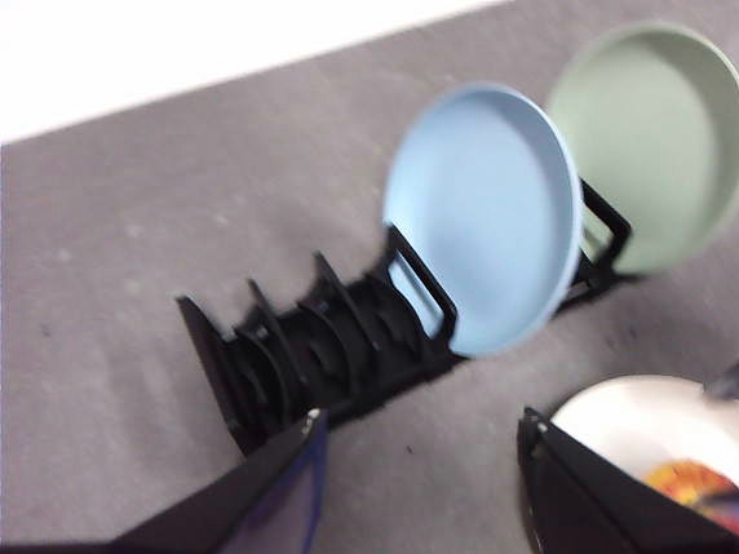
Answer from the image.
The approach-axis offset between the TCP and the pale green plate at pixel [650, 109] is 15.8 in.
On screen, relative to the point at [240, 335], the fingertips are lower.
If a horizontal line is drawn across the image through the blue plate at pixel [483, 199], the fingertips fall below it.
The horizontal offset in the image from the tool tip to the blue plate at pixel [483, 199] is 1.9 in right.
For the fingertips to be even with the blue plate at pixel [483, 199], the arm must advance 13.6 in.
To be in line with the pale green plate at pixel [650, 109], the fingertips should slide 7.4 in right.
